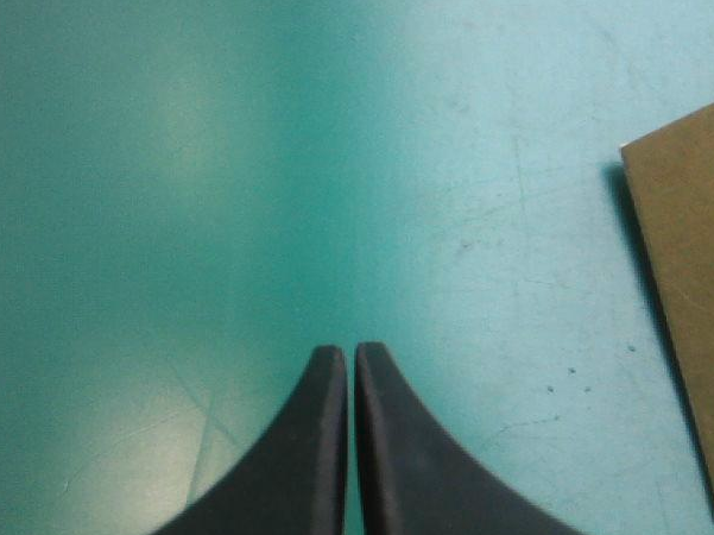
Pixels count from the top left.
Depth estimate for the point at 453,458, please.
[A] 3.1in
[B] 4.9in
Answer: [A] 3.1in
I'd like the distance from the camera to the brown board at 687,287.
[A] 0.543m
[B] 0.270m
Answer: [B] 0.270m
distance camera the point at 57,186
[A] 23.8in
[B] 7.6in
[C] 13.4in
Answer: [C] 13.4in
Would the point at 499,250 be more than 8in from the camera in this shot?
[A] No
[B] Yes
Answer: [B] Yes
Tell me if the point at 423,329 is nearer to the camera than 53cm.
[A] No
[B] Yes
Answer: [B] Yes
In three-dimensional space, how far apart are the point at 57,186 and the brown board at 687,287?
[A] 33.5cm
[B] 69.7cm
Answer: [A] 33.5cm
